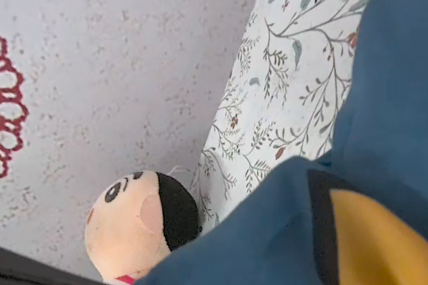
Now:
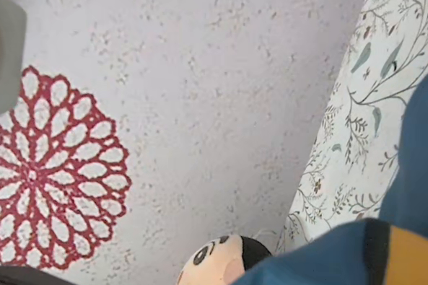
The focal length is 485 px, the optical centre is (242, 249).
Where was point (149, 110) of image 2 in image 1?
[46, 29]
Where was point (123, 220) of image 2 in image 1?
[19, 154]
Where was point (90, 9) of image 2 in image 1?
out of view
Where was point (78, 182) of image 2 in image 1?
out of view
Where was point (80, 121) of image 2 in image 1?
out of view
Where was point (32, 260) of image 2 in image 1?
out of view
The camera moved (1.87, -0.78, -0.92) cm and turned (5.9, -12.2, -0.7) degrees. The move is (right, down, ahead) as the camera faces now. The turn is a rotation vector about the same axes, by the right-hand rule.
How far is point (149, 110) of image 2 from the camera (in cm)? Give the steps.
Match in image 1: (46, 29)
Lens distortion: small, but non-square pixels can throw off triangulation
Depth ≈ 53.9 cm
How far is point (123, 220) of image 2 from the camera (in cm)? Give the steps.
Match in image 1: (19, 154)
Lens distortion: small, but non-square pixels can throw off triangulation
Depth ≈ 57.6 cm
